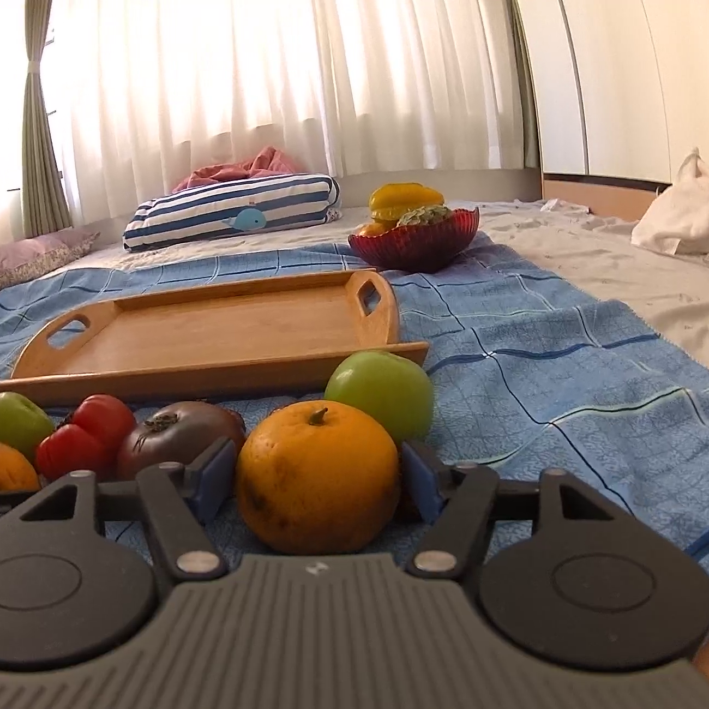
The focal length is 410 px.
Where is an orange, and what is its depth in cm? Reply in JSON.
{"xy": [318, 468], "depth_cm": 11.8}
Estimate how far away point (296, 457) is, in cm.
12.0
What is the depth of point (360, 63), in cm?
142.7
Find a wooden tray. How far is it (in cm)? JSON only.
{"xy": [264, 336], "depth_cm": 36.7}
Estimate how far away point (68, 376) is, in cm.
27.6
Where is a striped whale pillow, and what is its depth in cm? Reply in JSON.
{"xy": [234, 208], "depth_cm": 115.9}
